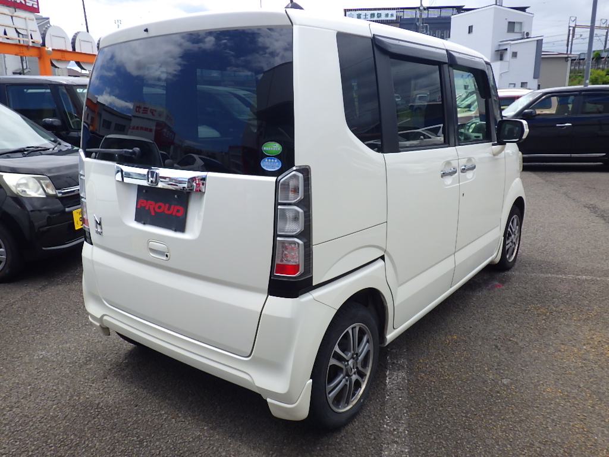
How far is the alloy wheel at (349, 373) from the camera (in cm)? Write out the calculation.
Edges: (360, 323), (338, 412)
Real size ≈ 39.9 cm
Size in the image = √((360 - 338)² + (412 - 323)²) = 92 px
Focal length ≈ 490 px
Depth = focal length · real size / size in the image = 490 · 39.9 / 92 = 212.5 cm
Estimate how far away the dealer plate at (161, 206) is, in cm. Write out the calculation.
Edges: (135, 205), (186, 212)
Real size ≈ 21.7 cm
Size in the image = √((186 - 135)² + (212 - 205)²) = 51 px
Depth = focal length · real size / size in the image = 490 · 21.7 / 51 = 208.5 cm
